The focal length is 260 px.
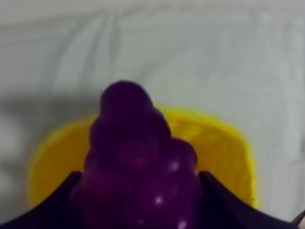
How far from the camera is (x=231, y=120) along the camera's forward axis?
1.129 feet

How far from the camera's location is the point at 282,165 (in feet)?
1.096

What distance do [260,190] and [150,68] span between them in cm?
22.9

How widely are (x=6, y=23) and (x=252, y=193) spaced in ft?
1.450

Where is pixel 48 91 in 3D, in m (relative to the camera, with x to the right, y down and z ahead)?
(-0.150, -0.033, 0.355)

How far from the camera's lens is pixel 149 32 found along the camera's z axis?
0.369 metres

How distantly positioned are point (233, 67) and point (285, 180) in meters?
0.179

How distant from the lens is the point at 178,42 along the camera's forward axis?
366 millimetres

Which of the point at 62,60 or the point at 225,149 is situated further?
the point at 62,60

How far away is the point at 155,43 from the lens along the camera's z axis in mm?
366

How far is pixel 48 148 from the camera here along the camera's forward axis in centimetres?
22.6

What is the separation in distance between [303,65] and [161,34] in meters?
0.235

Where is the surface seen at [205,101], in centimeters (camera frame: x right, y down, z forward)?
(7.1, -1.8, 34.8)

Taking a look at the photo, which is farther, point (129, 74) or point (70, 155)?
point (129, 74)

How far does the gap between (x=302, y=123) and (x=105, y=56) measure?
0.309 m

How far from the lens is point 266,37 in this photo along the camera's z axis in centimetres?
37.5

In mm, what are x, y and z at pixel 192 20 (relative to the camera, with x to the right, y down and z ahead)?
(61, -141, 373)

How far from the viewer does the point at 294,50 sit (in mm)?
370

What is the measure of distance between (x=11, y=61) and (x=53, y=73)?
3.29 inches

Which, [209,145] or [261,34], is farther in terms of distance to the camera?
[261,34]

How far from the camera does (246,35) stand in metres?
0.374
